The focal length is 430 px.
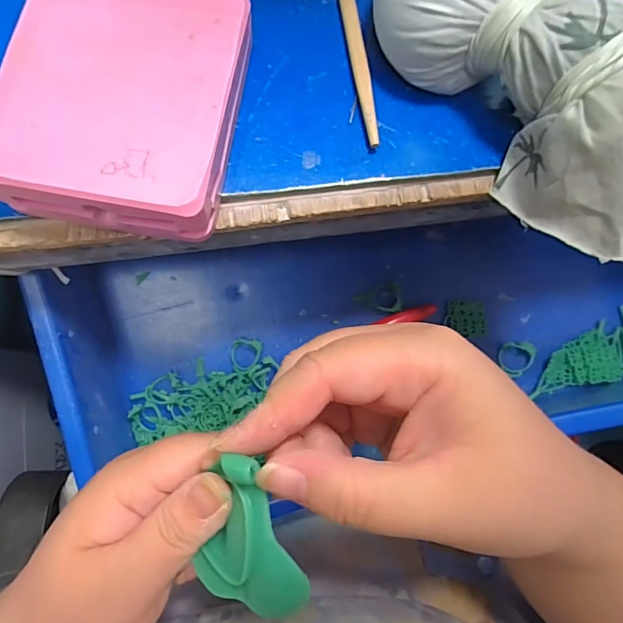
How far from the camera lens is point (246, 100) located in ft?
0.620

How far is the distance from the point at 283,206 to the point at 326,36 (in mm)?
78

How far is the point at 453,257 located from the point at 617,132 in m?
0.180

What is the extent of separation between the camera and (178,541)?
5.34 inches

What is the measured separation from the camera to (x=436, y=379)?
0.133 metres

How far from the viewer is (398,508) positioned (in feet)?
0.392

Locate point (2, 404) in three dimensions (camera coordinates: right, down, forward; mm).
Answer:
(-284, 86, 357)

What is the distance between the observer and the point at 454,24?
0.542ft

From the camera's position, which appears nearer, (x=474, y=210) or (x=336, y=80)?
(x=336, y=80)

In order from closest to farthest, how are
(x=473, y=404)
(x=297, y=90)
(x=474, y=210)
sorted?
(x=473, y=404) → (x=297, y=90) → (x=474, y=210)

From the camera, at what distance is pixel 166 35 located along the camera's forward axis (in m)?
0.162

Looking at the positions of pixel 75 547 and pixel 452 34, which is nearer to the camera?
pixel 75 547

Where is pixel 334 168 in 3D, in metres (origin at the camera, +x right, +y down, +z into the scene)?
(0.008, -0.060, 0.188)

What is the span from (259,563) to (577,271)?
31.6 centimetres

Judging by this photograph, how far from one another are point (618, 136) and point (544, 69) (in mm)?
32

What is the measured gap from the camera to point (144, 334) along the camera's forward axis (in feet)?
1.023

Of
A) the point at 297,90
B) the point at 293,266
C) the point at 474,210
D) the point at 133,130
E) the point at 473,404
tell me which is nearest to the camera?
the point at 473,404

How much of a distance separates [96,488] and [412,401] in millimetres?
113

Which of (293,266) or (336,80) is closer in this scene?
(336,80)

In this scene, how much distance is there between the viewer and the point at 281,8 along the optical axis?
19.9 cm

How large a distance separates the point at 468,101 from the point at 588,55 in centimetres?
4.9

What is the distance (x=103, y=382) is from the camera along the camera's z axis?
27.8 centimetres

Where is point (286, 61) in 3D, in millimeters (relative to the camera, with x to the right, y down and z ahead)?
(-13, -109, 194)
